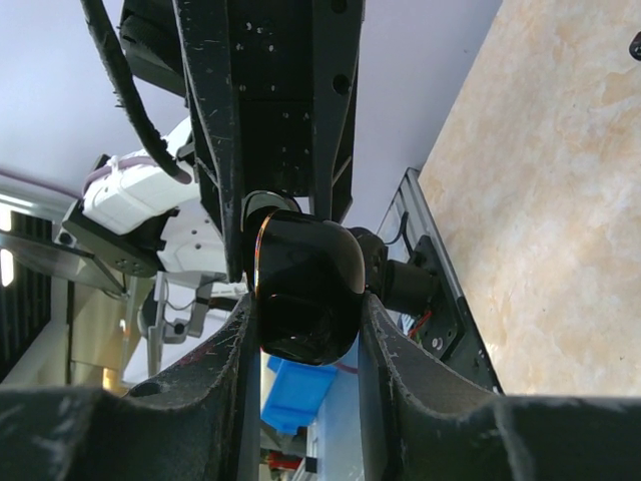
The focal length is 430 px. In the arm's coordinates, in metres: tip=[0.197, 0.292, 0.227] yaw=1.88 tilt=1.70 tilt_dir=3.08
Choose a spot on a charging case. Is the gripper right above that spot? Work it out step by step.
Charging case: pixel (304, 291)
Where the gripper would land: right of the picture
Offset right in the picture ≈ 0.015 m, after correcting for the viewing angle (in raw pixels, the point is left of the landing spot)
Offset up in the picture ≈ -0.018 m
Picture right, in the arm's axes = (cos(yaw), sin(yaw)) = (cos(1.88), sin(1.88)) = (-0.304, 0.953)
Picture up, in the arm's axes = (-sin(yaw), cos(yaw)) = (-0.953, -0.304)
Move = offset right * picture right + offset up * picture up = 0.015 * (-0.304, 0.953) + (-0.018) * (-0.953, -0.304) = (0.013, 0.020) m
Target = tip + move = (0.197, 0.292) + (0.013, 0.020) = (0.210, 0.312) m
Length of the move = sqrt(0.013^2 + 0.020^2) = 0.024 m
Lined up (within 0.02 m)? 0.024 >= 0.02, so no
